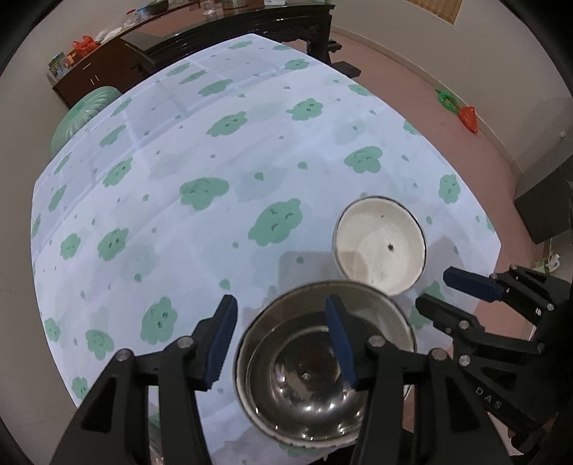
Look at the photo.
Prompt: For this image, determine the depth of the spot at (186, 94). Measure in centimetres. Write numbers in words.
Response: thirty-two centimetres

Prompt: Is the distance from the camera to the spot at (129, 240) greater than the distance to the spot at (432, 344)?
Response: yes

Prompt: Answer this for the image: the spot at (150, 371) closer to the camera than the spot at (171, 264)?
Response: yes

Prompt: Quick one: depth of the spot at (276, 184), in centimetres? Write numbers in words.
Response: twenty-six centimetres

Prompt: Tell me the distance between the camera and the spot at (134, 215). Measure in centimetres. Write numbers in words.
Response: twenty-six centimetres

